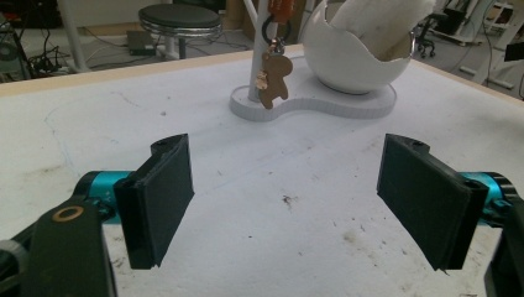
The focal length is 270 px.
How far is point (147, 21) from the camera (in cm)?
95.4
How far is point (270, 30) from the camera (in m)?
0.25
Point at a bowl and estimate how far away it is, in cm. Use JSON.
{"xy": [359, 55], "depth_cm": 29.2}
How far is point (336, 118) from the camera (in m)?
0.32
